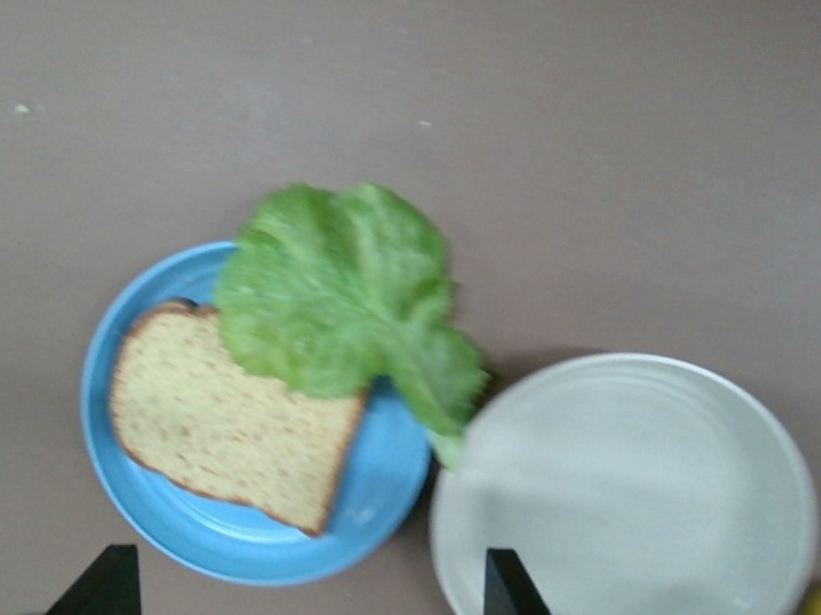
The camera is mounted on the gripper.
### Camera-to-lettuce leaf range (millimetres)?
303

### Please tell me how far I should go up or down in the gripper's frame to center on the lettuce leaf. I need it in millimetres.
up: 71

